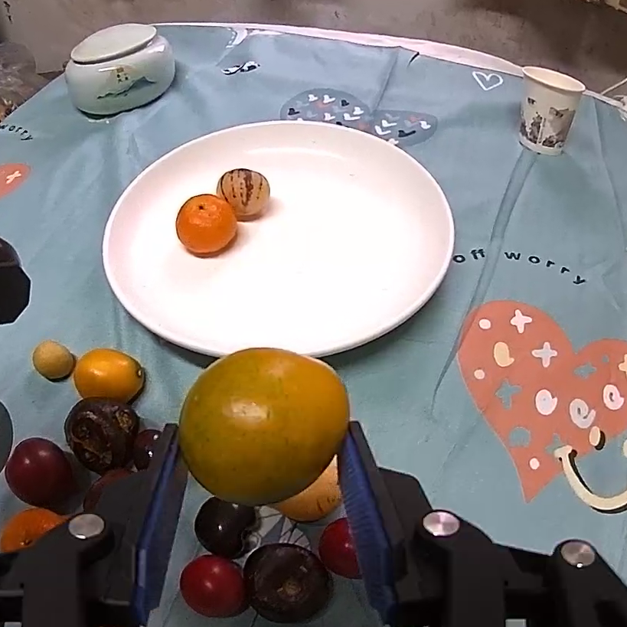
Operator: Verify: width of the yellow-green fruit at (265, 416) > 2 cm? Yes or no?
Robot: yes
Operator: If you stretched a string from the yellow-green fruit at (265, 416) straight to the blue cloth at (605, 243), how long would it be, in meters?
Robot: Somewhere around 0.388 m.
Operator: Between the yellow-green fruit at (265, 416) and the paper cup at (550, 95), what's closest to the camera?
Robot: The yellow-green fruit is closest.
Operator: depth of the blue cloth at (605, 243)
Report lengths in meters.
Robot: Estimated at 0.332 m.
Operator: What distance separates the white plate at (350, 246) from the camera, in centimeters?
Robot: About 34.4 cm from the camera.
